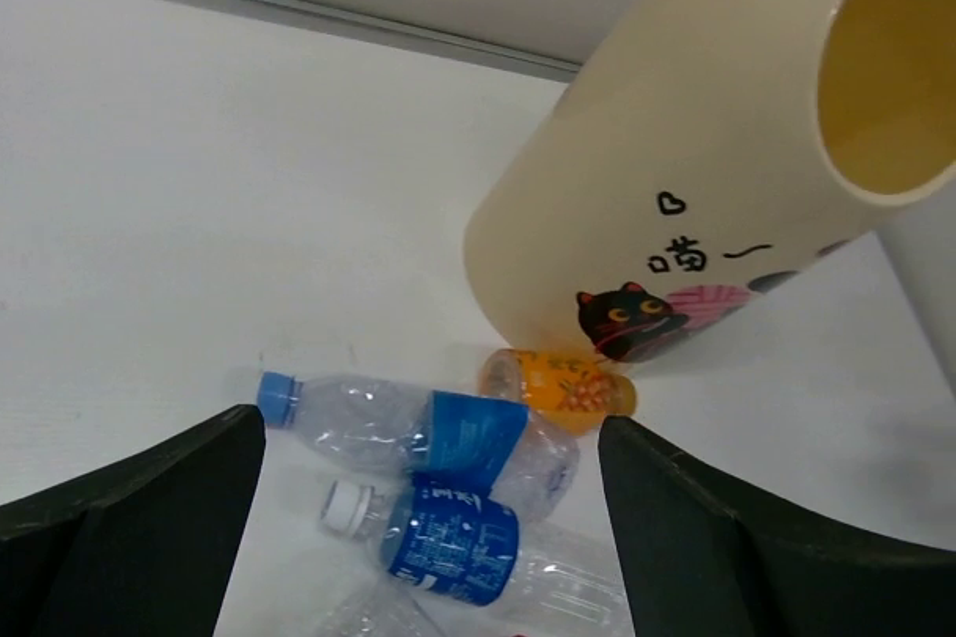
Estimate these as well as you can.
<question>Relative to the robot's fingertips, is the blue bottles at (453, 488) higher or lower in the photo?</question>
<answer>Lower</answer>
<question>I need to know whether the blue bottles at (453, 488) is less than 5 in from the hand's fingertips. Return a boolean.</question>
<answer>False</answer>
